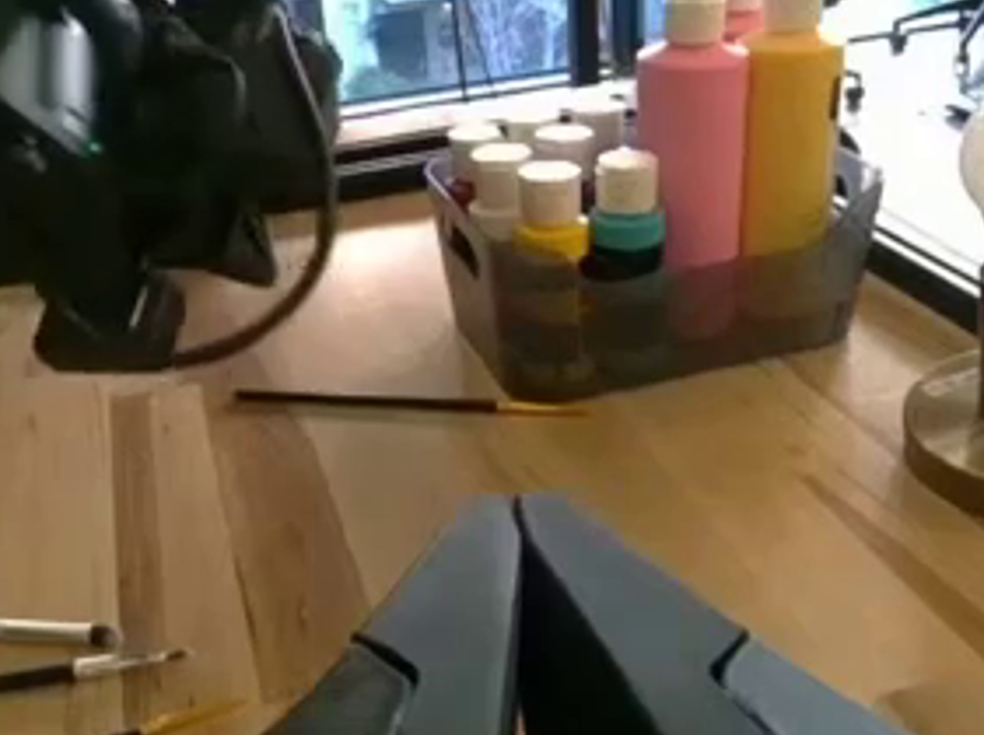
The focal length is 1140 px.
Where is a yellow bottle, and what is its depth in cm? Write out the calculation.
Position in the image: (793, 54)
Endpoints: (747, 113), (835, 113)
Apparent size = 835 - 747 = 88 px
True size ≈ 4.1 cm
Distance = focal length · true size / apparent size = 1140 · 4.1 / 88 = 53.1 cm
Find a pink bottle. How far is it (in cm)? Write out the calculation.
Position in the image: (691, 96)
Endpoints: (639, 126), (744, 126)
Apparent size = 744 - 639 = 105 px
True size ≈ 4.7 cm
Distance = focal length · true size / apparent size = 1140 · 4.7 / 105 = 51.0 cm
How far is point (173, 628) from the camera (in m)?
0.40
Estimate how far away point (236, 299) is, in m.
0.65
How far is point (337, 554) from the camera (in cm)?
43.3
